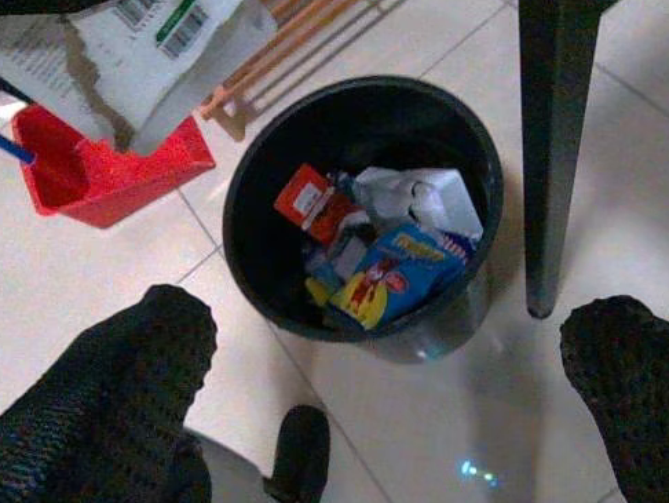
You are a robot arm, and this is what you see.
[INFO] deeper object, the spot at (134, 6) vs the spot at (350, 430): The spot at (350, 430).
[INFO] the spot at (311, 11) observed depth: 808 mm.
[INFO] depth of the spot at (216, 25): 256 mm.
[INFO] the spot at (365, 6) camera range: 824 mm.
